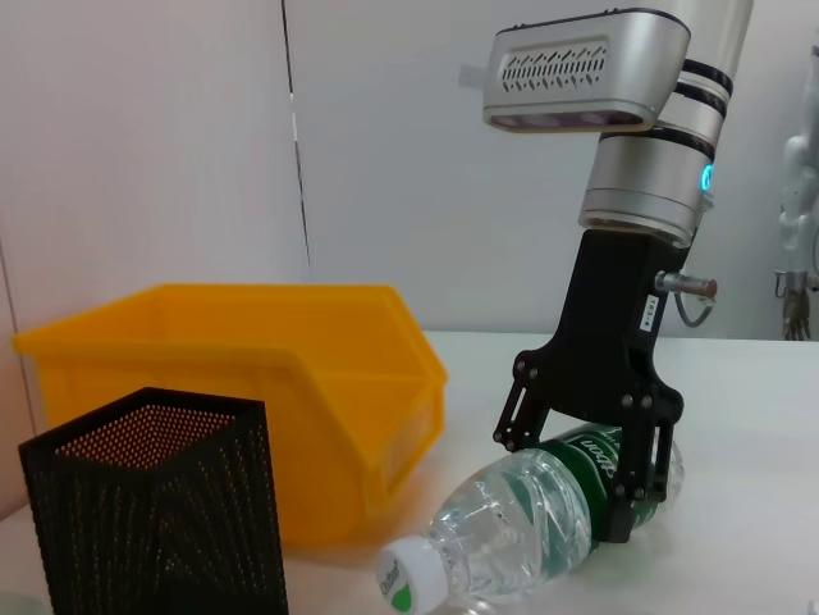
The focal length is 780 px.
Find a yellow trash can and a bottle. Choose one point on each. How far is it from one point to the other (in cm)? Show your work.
Yellow trash can: at (342, 365), depth: about 52.4 cm
Bottle: at (516, 525), depth: about 32.8 cm
Offset in the image plane: about 10.3 cm
Depth offset = 52.4 - 32.8 = 19.6 cm
Distance = sqrt(offset in the image plane^2 + depth offset^2) = sqrt(10.3^2 + 19.6^2) = 22.1 cm
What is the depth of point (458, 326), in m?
0.846
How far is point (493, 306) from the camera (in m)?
0.829
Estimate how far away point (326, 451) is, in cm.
39.3
